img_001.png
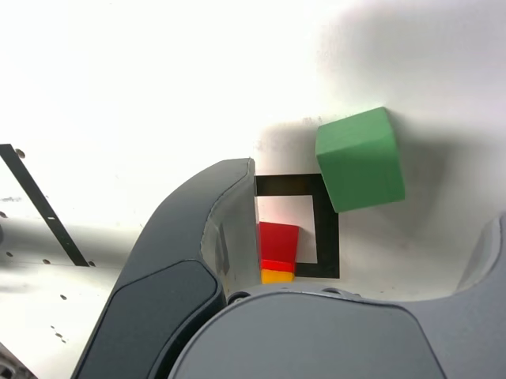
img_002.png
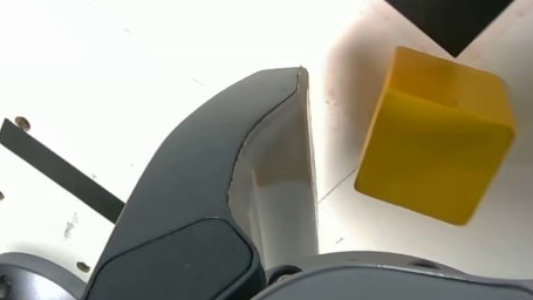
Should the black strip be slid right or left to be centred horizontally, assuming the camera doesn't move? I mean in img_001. right
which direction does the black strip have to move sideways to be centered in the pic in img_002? right
